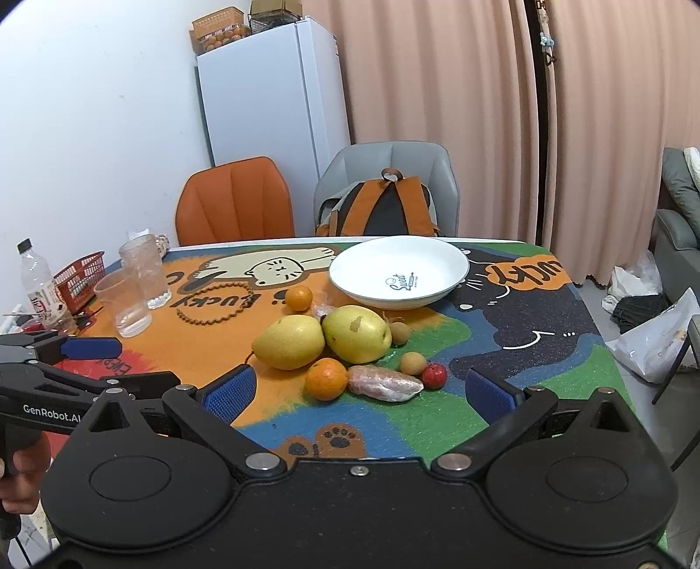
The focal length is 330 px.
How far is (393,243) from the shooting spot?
0.566 metres

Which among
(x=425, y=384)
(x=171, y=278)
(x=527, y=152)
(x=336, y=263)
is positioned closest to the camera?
(x=425, y=384)

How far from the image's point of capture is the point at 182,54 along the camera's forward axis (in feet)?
3.220

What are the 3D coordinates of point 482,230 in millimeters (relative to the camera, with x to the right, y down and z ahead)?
(674, -318, 1683)

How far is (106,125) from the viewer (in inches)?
29.05

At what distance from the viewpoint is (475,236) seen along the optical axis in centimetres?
170.2

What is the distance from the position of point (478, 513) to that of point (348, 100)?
1766 millimetres

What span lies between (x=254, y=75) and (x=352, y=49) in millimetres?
583

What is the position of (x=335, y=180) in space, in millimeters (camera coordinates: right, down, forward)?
(-81, -358, 1043)

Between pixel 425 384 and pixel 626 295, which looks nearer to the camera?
pixel 425 384

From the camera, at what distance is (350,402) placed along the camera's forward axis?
318 mm

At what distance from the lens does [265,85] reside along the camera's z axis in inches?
43.06

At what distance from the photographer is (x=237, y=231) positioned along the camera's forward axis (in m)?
1.272

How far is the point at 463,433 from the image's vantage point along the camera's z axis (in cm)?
26.7

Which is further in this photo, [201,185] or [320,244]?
[201,185]

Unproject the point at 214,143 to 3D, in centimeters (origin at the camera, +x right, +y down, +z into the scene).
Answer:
(-64.8, -64.3, 124.6)

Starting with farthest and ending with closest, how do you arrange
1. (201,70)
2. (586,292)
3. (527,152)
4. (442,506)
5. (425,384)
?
(586,292), (527,152), (201,70), (425,384), (442,506)

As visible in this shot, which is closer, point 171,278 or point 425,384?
point 425,384

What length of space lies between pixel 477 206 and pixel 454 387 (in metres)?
1.512

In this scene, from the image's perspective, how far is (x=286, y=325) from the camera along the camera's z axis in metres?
0.347

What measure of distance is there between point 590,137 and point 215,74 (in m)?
1.834

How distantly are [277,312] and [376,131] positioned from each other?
4.566 feet

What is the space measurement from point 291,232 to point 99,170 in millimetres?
774
